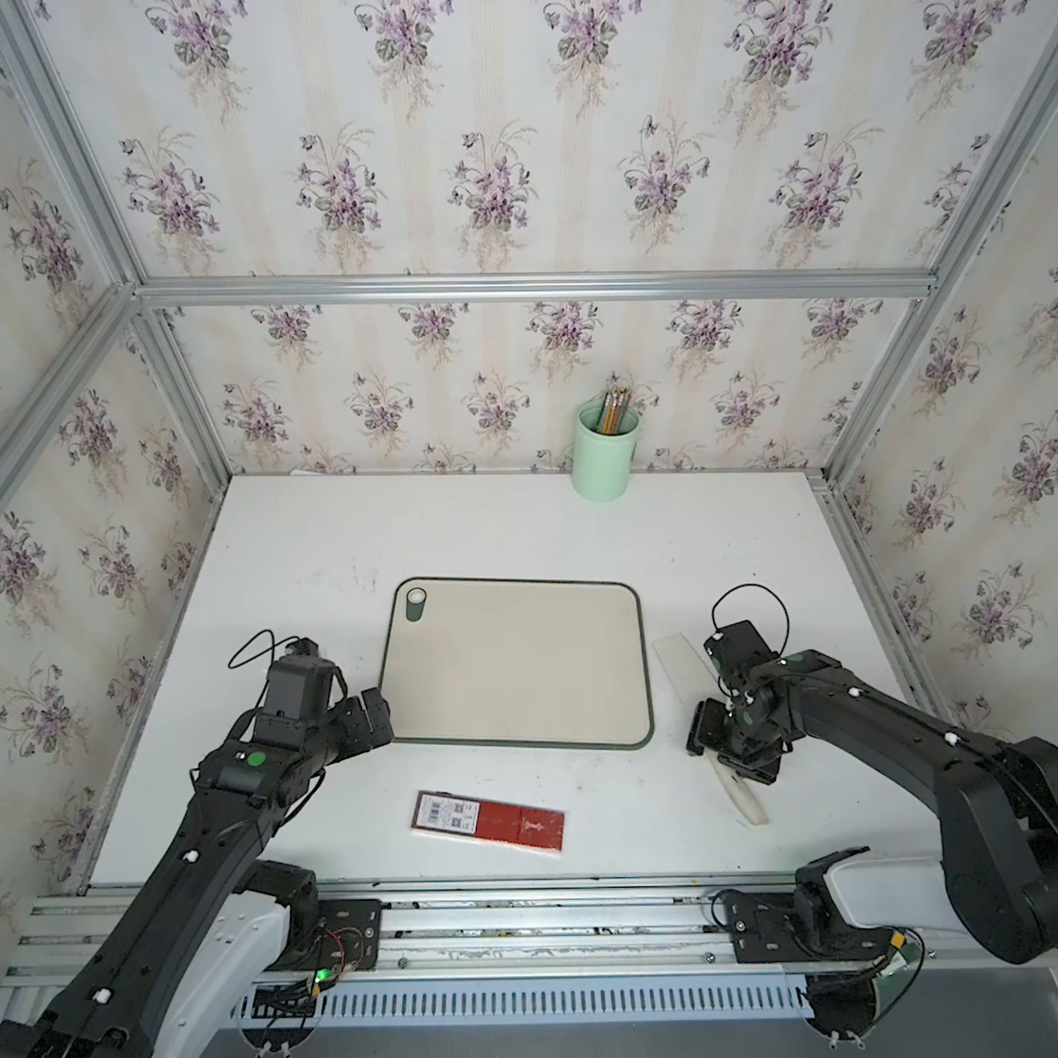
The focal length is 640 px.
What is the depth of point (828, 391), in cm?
115.2
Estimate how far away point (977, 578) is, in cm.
93.3
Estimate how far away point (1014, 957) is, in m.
0.431
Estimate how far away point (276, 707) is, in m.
0.626
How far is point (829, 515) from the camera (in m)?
1.199
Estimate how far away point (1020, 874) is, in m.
0.423
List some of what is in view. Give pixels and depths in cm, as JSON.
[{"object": "red rectangular box", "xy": [518, 824], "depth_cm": 81.2}, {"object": "wooden chopsticks in cup", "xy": [614, 403], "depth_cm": 110.6}, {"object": "mint green utensil cup", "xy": [602, 462], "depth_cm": 114.0}]
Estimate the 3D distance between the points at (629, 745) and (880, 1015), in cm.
38.0
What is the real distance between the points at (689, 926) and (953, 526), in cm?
70.6
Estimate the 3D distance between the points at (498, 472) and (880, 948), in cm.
91.0
